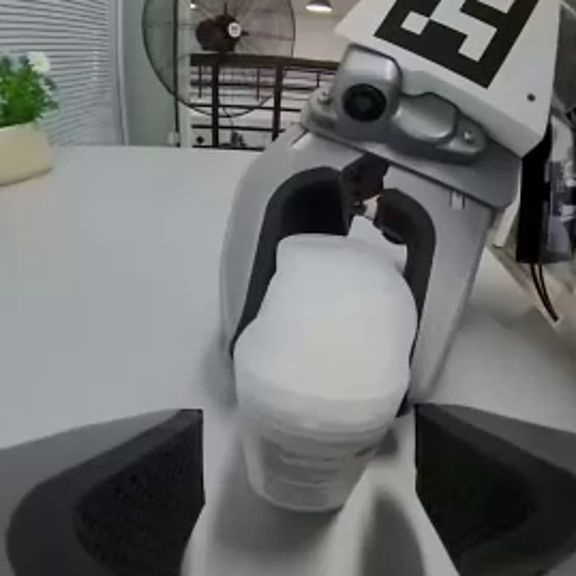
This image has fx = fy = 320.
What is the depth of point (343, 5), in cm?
295.4
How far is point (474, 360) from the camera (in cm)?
17.5
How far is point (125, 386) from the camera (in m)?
0.14
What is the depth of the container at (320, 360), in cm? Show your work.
Real span ~ 4.6 cm
Edge pixels: (239, 339), (398, 408)
Apparent span = sqrt((398 - 239)**2 + (408 - 339)**2) = 173 px
Distance = focal length * real span / apparent span = 320 * 4.6 / 173 = 8.5 cm
